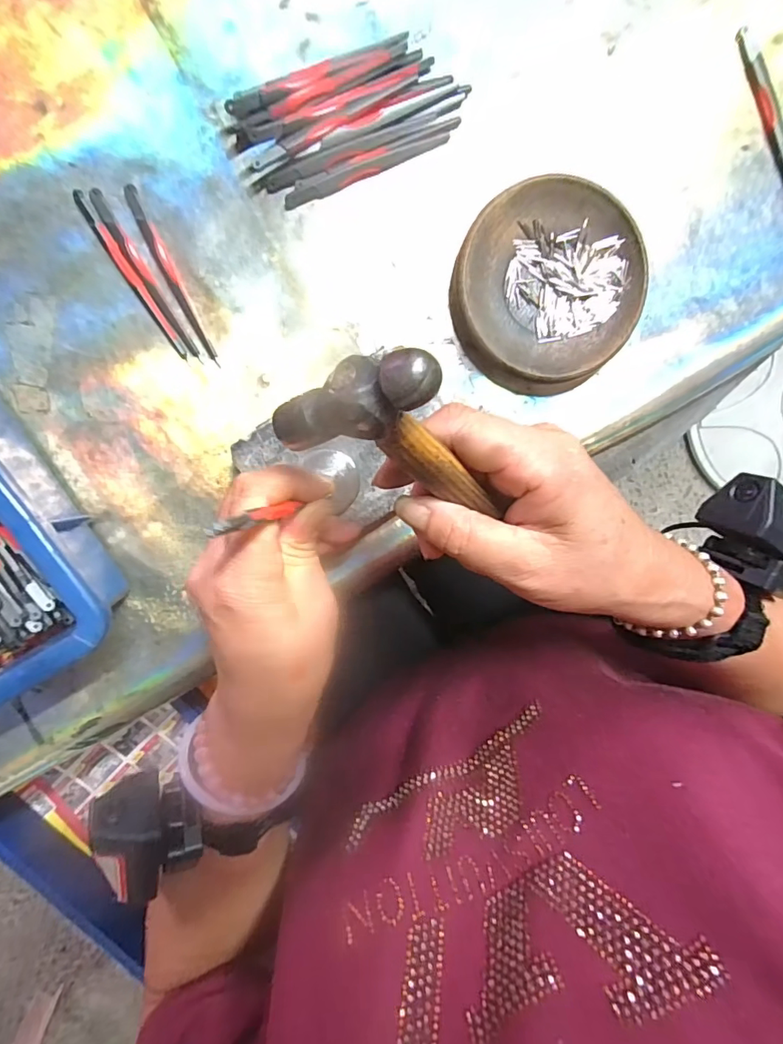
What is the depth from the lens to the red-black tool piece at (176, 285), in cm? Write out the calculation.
Opposite edges: (125, 186), (216, 363)
Real size across the line of sight ≈ 11.8 cm
Apparent size = √((216 − 125)² + (363 − 186)²) = 199 px
Focal length ≈ 480 px
Distance = focal length × real size ÷ apparent size = 480 × 11.8 ÷ 199 = 28.5 cm
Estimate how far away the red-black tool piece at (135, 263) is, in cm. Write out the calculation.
Opposite edges: (88, 194), (187, 357)
Real size across the line of sight ≈ 11.3 cm
Apparent size = √((187 − 88)² + (357 − 194)²) = 191 px
Distance = focal length × real size ÷ apparent size = 480 × 11.3 ÷ 191 = 28.4 cm
